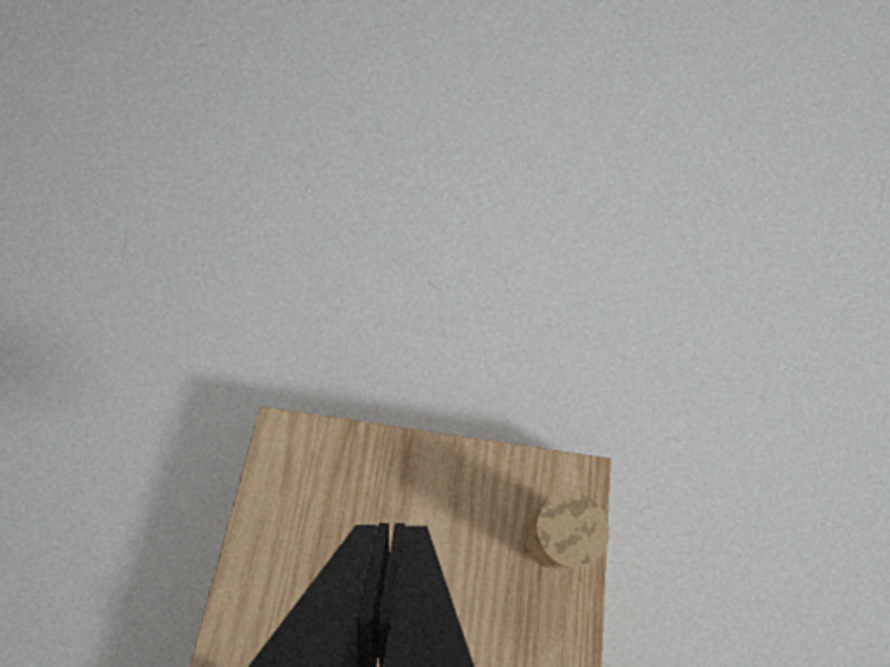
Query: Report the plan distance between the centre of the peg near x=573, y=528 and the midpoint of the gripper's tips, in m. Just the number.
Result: 0.043
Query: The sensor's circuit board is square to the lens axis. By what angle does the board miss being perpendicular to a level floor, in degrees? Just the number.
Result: 68
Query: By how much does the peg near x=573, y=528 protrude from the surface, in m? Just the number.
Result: 0.030
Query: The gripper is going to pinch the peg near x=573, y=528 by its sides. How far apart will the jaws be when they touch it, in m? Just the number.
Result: 0.018
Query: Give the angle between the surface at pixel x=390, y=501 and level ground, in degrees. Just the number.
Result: 0
